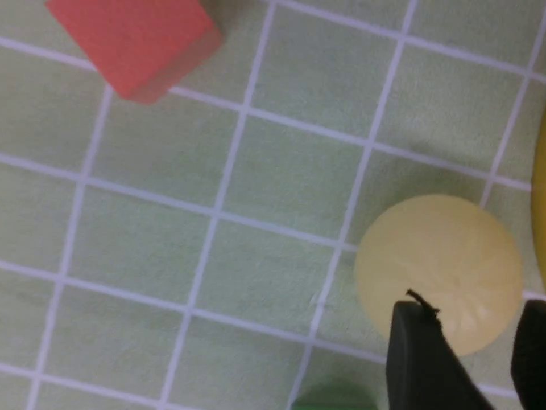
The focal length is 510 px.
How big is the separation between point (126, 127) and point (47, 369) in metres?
0.096

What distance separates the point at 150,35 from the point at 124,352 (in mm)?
117

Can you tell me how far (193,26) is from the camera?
150mm

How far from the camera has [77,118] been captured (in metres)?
0.186

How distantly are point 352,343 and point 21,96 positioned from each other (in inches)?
6.03

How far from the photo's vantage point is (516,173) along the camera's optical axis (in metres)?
0.198

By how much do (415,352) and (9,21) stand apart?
6.85 inches

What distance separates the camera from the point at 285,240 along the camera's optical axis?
7.68 inches

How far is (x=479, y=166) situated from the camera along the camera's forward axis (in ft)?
0.646

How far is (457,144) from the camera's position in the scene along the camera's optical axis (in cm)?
19.6

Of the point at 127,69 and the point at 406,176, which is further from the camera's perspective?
the point at 406,176

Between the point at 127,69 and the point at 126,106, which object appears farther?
the point at 126,106

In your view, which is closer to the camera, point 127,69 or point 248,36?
point 127,69

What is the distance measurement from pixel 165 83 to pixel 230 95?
0.082 ft

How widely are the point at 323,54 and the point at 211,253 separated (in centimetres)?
8.5

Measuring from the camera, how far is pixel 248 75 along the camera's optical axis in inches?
7.42

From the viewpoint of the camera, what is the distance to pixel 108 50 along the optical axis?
0.493 ft

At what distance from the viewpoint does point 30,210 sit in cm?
18.8

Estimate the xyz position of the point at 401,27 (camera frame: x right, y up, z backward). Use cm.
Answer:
(4.7, 6.5, -19.0)

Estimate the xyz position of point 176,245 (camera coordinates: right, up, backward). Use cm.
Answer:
(-3.6, -1.5, -19.3)

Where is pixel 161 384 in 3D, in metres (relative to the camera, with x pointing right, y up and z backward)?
(-0.043, -0.069, -0.198)
